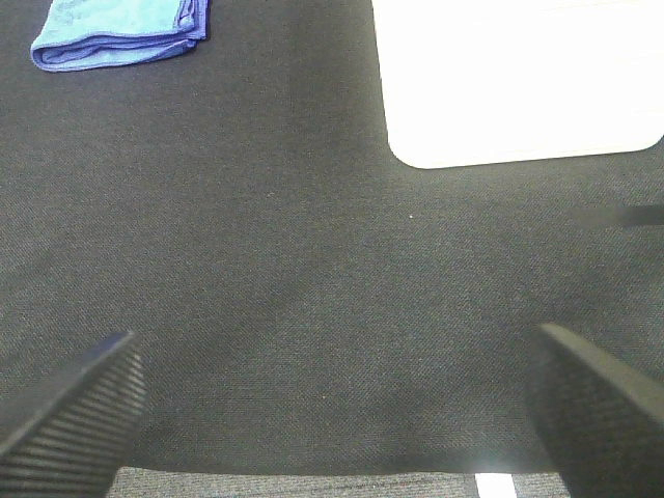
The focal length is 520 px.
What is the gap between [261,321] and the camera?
327 millimetres

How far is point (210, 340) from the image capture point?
1.057 feet

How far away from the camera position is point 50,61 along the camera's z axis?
0.464 metres
